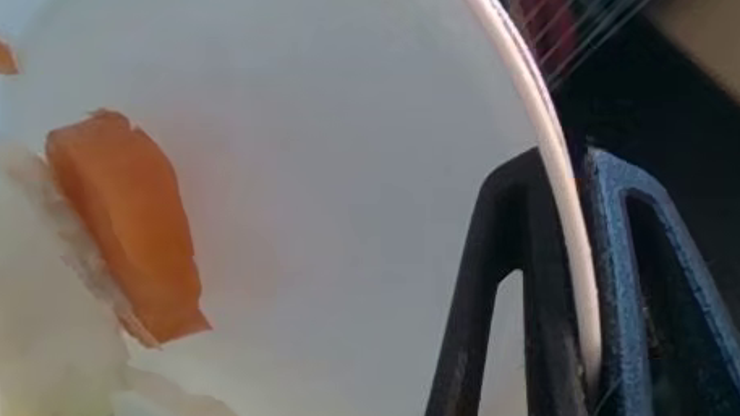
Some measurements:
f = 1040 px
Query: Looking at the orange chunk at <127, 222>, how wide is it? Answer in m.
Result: 0.014
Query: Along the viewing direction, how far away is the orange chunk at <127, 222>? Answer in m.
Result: 0.154
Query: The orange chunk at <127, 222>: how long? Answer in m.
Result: 0.037
